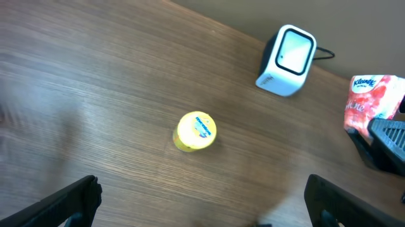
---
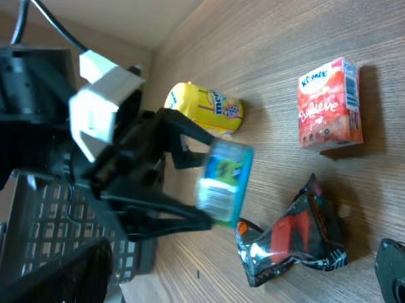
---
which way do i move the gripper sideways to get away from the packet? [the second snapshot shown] left
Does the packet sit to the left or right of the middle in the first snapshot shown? right
